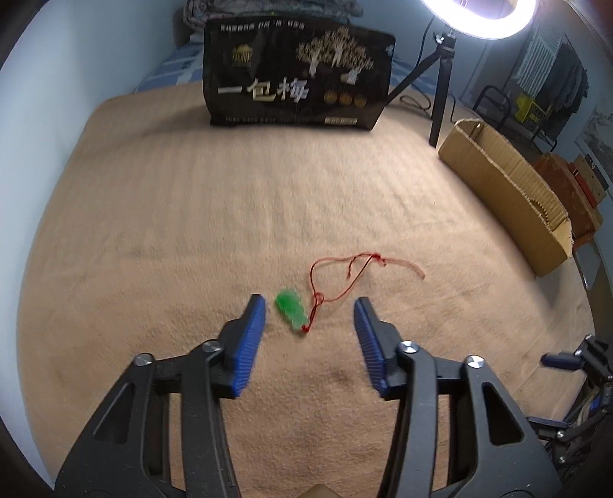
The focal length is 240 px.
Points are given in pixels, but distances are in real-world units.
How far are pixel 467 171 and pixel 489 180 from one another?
36 mm

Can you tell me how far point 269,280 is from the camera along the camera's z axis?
6.75 inches

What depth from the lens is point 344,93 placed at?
25.5 centimetres

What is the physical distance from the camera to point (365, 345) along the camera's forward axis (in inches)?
3.65

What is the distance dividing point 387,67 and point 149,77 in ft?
2.014

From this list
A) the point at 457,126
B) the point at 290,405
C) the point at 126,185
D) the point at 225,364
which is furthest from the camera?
the point at 457,126

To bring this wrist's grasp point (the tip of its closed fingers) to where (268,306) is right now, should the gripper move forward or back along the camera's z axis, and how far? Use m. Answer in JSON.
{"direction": "forward", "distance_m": 0.031}

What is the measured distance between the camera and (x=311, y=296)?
0.558 feet

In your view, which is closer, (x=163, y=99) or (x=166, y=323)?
(x=166, y=323)

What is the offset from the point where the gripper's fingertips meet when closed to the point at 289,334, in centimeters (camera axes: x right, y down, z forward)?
(-1.3, 2.9, 2.3)

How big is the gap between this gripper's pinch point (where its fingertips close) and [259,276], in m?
0.056

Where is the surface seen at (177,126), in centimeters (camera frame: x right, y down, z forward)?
(-17.8, -15.7, 25.9)

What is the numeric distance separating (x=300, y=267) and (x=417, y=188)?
0.569 feet

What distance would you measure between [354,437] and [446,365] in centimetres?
10.4

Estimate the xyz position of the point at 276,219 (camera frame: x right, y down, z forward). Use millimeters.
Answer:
(-27, -19, 201)

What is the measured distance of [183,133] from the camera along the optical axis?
25.1 centimetres

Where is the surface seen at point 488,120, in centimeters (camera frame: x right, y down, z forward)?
(168.8, -113.9, 149.8)

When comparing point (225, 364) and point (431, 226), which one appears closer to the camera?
point (225, 364)

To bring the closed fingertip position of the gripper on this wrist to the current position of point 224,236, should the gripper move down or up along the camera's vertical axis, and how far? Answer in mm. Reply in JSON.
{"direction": "up", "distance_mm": 39}

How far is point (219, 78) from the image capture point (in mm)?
215

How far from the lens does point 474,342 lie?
0.532 feet

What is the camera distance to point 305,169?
0.240m

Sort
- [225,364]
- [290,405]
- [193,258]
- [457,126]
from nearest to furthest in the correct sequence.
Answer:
[225,364]
[290,405]
[193,258]
[457,126]

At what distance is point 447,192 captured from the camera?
0.855ft

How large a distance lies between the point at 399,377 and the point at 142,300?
0.176 meters

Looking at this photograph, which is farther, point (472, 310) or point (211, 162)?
point (211, 162)

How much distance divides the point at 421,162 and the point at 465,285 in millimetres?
179
